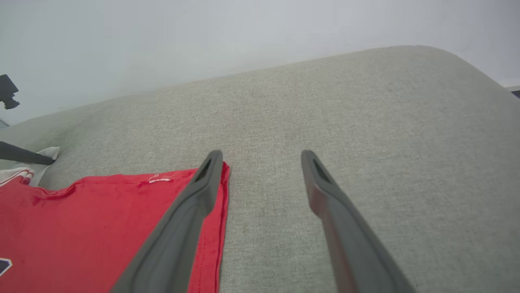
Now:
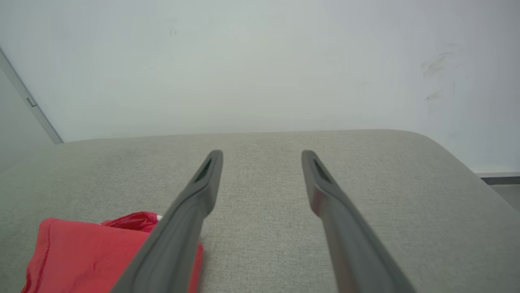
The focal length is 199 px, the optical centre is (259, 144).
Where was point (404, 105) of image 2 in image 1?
[411, 11]
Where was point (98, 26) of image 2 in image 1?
out of view
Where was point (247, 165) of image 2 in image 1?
[203, 126]
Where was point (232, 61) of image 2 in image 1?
out of view
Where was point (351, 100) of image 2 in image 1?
[342, 12]
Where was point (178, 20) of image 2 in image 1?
out of view
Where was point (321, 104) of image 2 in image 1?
[303, 24]
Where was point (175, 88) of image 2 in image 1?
[105, 33]
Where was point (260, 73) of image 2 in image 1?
out of view
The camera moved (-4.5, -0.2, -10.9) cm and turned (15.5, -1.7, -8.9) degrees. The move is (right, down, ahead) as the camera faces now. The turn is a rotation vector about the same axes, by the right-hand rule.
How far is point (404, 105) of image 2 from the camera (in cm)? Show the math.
Same point in image 1: (411, 11)
Lens distortion: too large to triangulate
Depth by eye ≈ 58.9 cm
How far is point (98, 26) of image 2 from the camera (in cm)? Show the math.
Same point in image 1: out of view, so can't triangulate
Depth by eye ≈ 56.9 cm
